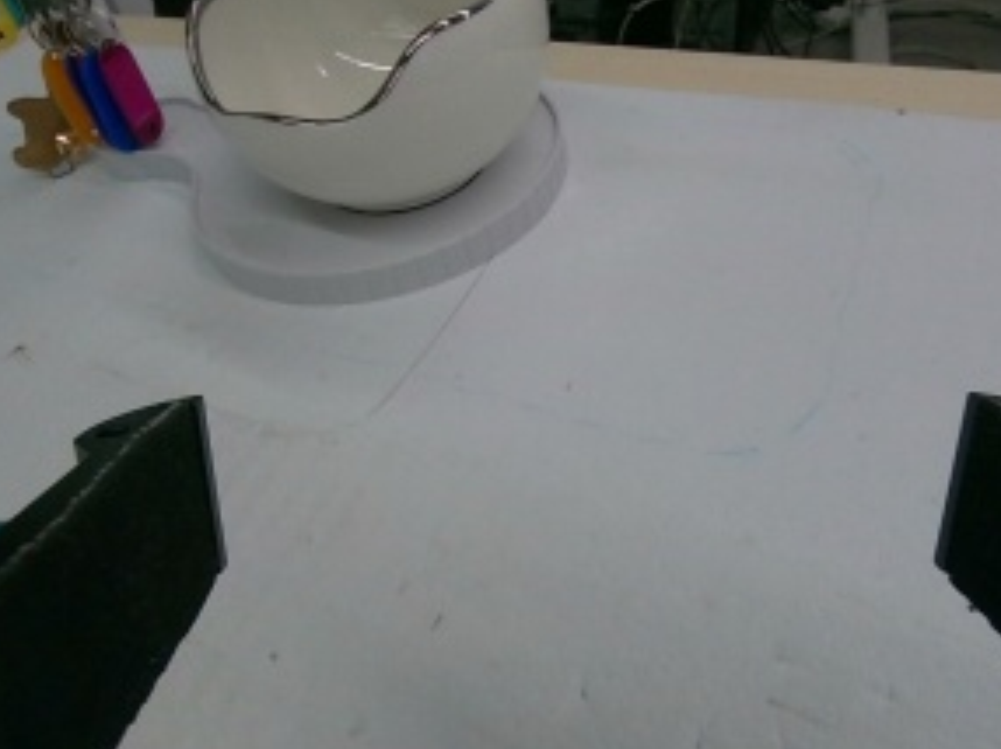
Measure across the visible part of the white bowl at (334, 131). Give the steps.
Actual span: about 12.2 cm
Edges: (204, 92), (537, 92)
Span in the image = 537 - 204 = 333 px
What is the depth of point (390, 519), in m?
0.225
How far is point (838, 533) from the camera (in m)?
0.201
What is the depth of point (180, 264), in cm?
33.2
